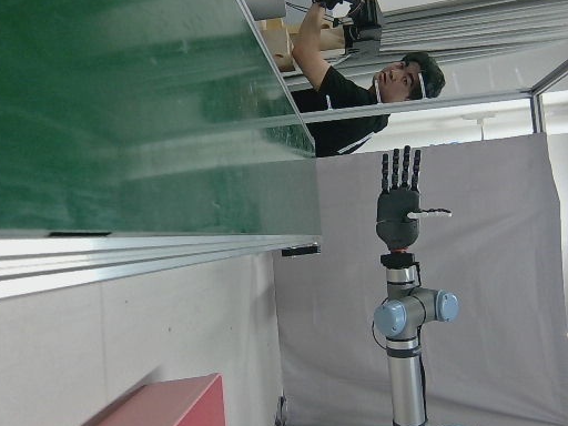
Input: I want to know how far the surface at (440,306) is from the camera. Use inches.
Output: 49.9 in or so.
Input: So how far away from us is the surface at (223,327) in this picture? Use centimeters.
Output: It's 111.5 cm away.
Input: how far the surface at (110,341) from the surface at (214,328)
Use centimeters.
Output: ~43.0 cm
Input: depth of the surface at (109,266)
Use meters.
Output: Estimated at 0.223 m.
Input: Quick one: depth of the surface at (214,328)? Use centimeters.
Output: Roughly 105.0 cm from the viewpoint.
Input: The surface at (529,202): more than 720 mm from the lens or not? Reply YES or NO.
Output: YES
